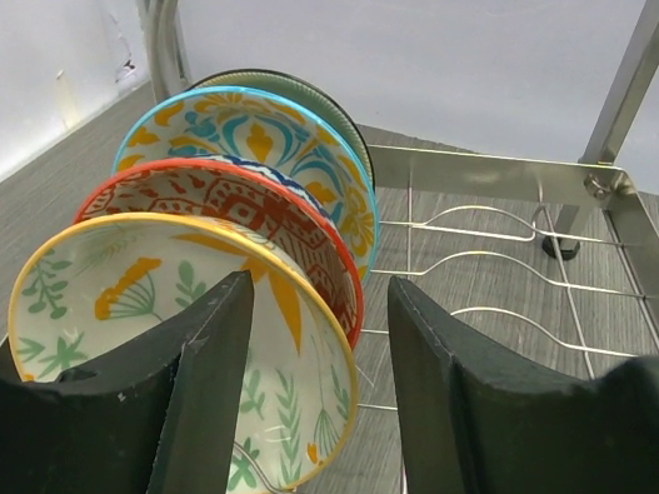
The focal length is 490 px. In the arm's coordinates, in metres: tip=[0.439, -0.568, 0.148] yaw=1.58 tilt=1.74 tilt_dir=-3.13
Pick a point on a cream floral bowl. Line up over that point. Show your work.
Cream floral bowl: at (248, 124)
Where the gripper would land: (317, 348)
Offset right in the image ≈ -0.035 m
Offset up in the image ≈ 0.106 m
Image right, in the arm's axes = (cos(yaw), sin(yaw)) = (cos(1.58), sin(1.58)) = (-0.009, 1.000)
Image up, in the arm's axes = (-sin(yaw), cos(yaw)) = (-1.000, -0.009)
Move = offset right × image right + offset up × image up = -0.035 × (-0.009, 1.000) + 0.106 × (-1.000, -0.009) = (-0.106, -0.036) m
Target = tip + move = (0.439, -0.568) + (-0.106, -0.036) = (0.333, -0.604) m
Length of the move = √((-0.106)² + (-0.036)²) = 0.112 m
Already lined up (within 0.02 m)? 0.112 ≥ 0.02, so no
